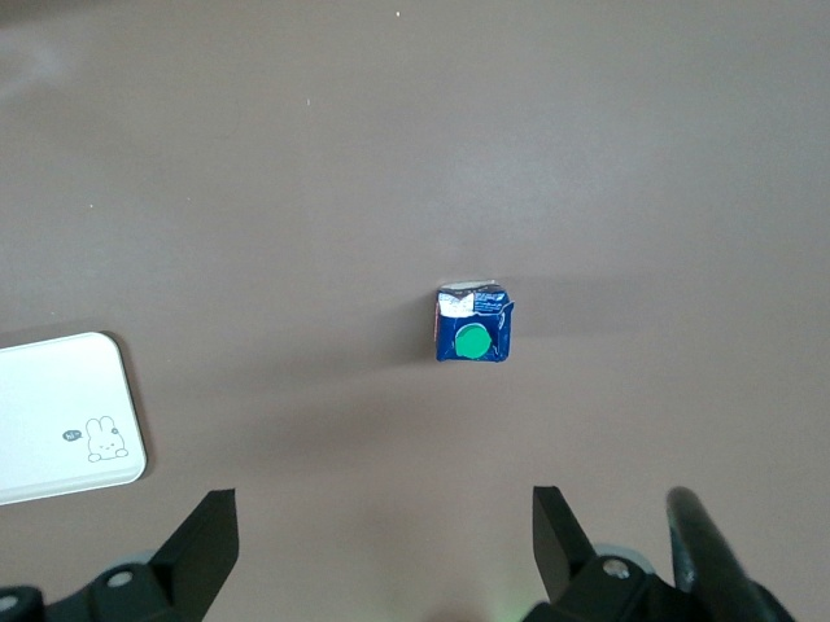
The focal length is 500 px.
Q1. Please estimate the fingertips' distance from the milk. Reply in plain English.
A1. About 0.311 meters from the milk.

